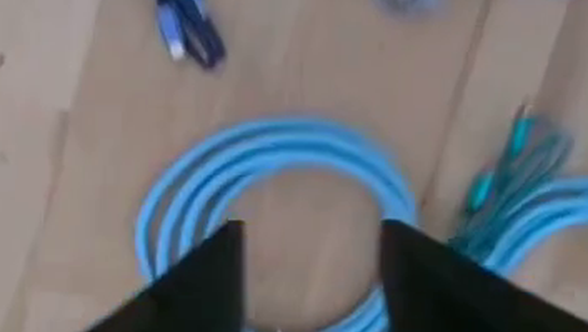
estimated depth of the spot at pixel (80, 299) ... 27.3 cm.
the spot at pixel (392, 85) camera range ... 28.6 cm.
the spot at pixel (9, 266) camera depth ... 26.1 cm.
